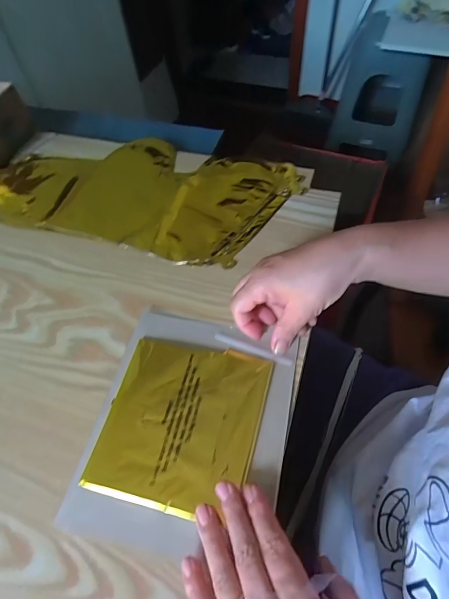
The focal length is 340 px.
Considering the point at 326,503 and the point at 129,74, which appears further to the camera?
the point at 129,74

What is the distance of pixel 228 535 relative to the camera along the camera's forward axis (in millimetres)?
234

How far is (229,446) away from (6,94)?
0.611 metres

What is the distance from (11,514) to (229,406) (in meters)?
0.191

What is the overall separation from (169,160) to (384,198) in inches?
39.26

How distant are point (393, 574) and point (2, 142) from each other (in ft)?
2.376

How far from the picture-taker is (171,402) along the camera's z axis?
1.011 feet

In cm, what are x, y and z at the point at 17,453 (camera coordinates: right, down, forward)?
(-18.0, 13.4, 30.2)

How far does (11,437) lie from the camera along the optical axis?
1.019ft

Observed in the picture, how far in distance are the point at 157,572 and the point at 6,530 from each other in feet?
0.410

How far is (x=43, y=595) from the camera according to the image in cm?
24.4

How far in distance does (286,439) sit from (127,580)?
0.505 feet

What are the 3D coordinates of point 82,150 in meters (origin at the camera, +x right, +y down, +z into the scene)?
(-0.227, -0.239, 0.566)

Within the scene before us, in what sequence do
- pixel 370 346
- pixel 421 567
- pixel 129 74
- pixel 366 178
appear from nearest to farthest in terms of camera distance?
pixel 421 567
pixel 370 346
pixel 366 178
pixel 129 74

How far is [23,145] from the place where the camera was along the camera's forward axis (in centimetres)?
58.4

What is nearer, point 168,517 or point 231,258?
point 168,517

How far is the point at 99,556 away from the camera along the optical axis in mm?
254

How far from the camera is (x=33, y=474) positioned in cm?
29.0

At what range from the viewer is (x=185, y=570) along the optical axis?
0.760 ft

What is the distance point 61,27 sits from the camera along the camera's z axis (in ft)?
4.156

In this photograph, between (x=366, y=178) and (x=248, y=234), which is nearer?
(x=248, y=234)

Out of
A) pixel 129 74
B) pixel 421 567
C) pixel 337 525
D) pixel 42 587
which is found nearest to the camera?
pixel 421 567

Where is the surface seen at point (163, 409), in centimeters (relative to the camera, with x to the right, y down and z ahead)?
(-5.3, 9.7, 30.5)
